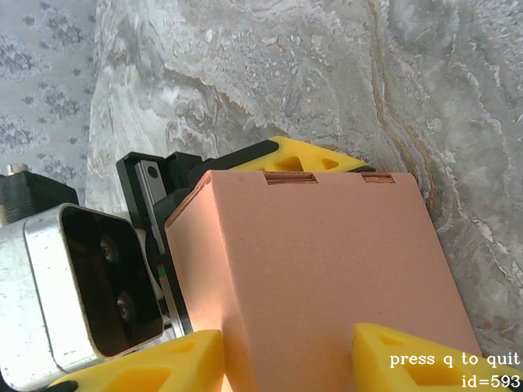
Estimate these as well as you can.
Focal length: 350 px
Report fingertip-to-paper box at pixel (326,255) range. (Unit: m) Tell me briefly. Around 0.027 meters to the paper box at pixel (326,255).
